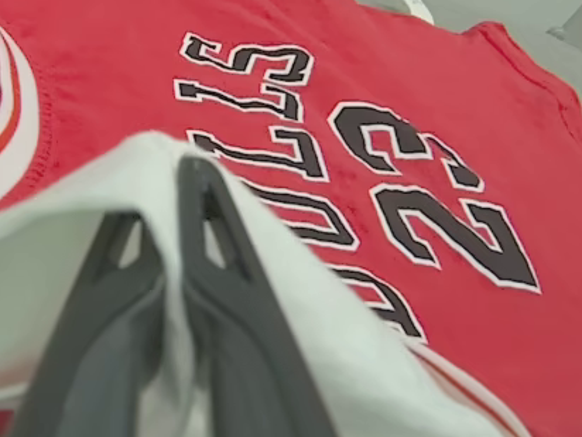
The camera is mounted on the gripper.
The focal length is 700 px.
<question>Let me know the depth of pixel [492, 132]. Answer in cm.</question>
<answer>~40.1 cm.</answer>
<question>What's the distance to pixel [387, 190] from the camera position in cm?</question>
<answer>~30.2 cm.</answer>
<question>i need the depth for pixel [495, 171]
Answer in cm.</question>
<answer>~36.8 cm.</answer>
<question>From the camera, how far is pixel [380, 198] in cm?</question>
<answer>~29.6 cm.</answer>
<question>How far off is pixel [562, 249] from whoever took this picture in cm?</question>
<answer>~35.5 cm.</answer>
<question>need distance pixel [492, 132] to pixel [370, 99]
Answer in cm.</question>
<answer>~9.3 cm.</answer>
